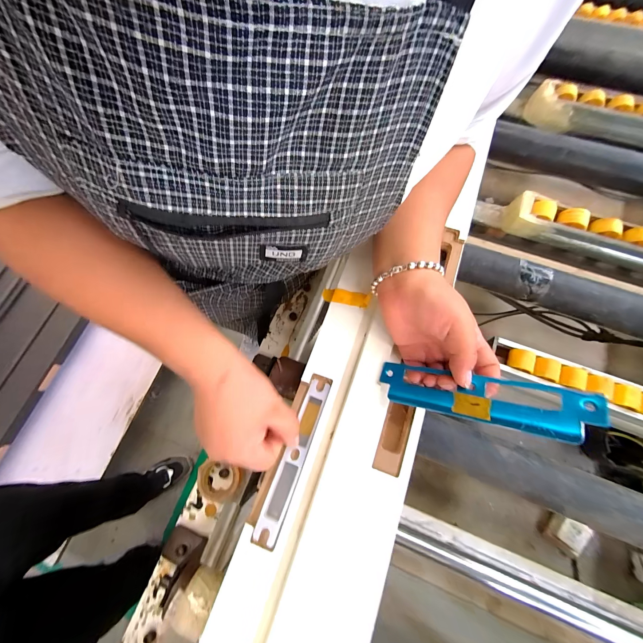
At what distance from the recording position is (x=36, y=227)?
208 mm

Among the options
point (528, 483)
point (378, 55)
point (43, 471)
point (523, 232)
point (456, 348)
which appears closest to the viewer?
point (378, 55)

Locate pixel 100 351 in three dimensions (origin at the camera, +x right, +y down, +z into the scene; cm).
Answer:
(-85.4, 11.5, 105.5)

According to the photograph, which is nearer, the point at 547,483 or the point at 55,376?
the point at 547,483

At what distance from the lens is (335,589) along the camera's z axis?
244mm

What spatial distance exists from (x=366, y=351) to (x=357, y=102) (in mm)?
217

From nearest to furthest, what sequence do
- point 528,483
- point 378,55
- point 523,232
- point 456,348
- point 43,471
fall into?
1. point 378,55
2. point 456,348
3. point 528,483
4. point 523,232
5. point 43,471

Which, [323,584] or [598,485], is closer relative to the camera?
[323,584]

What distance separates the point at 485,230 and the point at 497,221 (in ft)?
0.09

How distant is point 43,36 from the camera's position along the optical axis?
114mm

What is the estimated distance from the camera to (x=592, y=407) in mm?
196

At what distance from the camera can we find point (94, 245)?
22.3 cm

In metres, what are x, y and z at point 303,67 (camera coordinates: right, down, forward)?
(-0.009, -0.121, 0.130)

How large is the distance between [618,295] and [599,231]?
117 millimetres

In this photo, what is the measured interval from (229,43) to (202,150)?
48mm

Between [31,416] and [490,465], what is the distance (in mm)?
1424

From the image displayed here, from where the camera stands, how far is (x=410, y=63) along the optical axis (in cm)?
15.0

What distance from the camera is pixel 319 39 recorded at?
0.12 metres

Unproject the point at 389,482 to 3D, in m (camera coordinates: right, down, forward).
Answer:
(0.067, 0.159, 0.270)

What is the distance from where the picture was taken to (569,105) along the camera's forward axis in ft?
1.55

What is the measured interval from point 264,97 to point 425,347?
9.46 inches

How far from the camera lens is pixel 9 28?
119 millimetres

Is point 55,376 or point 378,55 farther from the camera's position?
point 55,376
